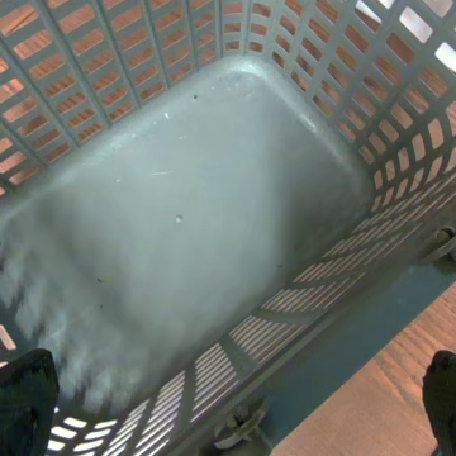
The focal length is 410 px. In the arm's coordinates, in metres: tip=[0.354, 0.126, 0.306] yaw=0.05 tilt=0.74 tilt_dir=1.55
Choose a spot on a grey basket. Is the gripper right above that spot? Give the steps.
Grey basket: at (236, 203)
Going straight down, the gripper lands at: (216, 355)
Error right in the picture ≈ 0.017 m
Error up in the picture ≈ 0.144 m
Picture right, in the arm's axes = (cos(yaw), sin(yaw)) = (cos(0.05), sin(0.05)) = (0.999, 0.050)
Picture up, in the arm's axes = (-sin(yaw), cos(yaw)) = (-0.050, 0.999)
Move = error right × picture right + error up × picture up = 0.017 × (0.999, 0.050) + 0.144 × (-0.050, 0.999) = (0.010, 0.145) m
New position = tip + move = (0.354, 0.126) + (0.010, 0.145) = (0.364, 0.271) m
Length of the move = √(0.010² + 0.145²) = 0.145 m
Lined up (within 0.02 m)? 0.145 ≥ 0.02, so no
